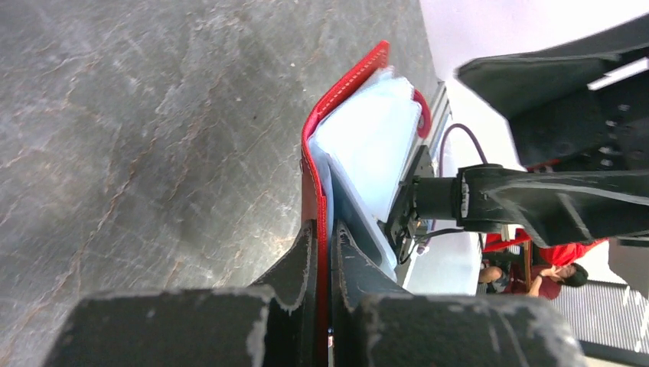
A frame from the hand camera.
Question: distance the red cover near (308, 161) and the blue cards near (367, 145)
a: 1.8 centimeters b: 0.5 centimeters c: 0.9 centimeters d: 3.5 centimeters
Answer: d

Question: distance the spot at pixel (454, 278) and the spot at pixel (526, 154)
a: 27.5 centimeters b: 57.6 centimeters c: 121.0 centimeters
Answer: b

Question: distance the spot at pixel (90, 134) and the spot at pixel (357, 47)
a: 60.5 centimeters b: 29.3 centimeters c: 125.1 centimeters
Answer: b

